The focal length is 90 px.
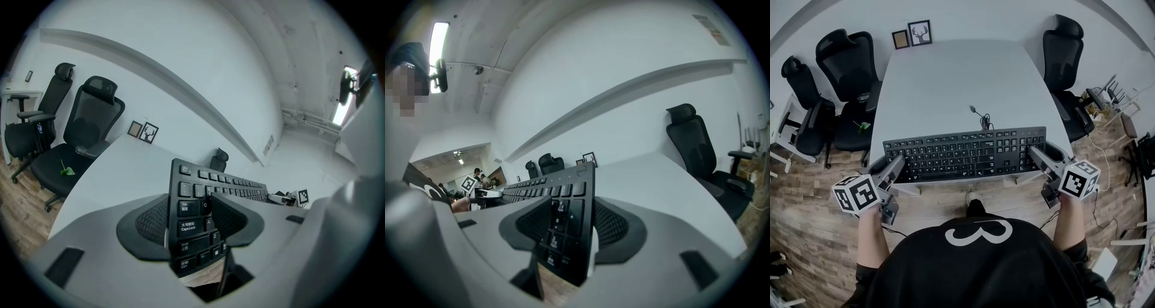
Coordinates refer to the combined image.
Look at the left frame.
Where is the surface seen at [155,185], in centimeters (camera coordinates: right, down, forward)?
(-18.1, 15.5, 41.4)

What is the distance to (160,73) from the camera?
62.4 centimetres

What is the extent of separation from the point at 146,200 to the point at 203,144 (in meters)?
1.122

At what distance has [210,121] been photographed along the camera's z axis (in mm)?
1059

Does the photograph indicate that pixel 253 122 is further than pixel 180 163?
Yes

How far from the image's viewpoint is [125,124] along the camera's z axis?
704 millimetres

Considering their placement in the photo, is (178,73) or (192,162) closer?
(178,73)

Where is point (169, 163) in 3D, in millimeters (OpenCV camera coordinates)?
(-186, 76, 737)

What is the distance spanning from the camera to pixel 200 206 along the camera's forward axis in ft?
0.311

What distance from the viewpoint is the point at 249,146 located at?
1.461 meters

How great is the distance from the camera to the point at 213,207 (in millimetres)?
90

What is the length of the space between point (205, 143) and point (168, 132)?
0.508 meters

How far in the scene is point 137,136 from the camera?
0.791m

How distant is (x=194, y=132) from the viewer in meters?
1.045

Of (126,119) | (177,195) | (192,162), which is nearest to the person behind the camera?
(177,195)

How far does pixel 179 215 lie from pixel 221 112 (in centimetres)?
105.5

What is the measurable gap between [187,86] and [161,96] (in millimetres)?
259
